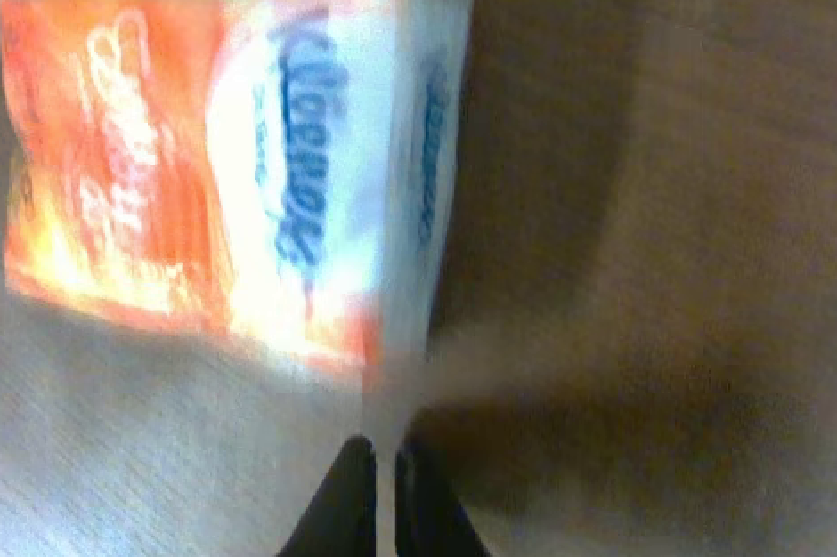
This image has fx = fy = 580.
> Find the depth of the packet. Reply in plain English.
The packet is at a depth of 3 inches.
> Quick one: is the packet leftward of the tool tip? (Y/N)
Y
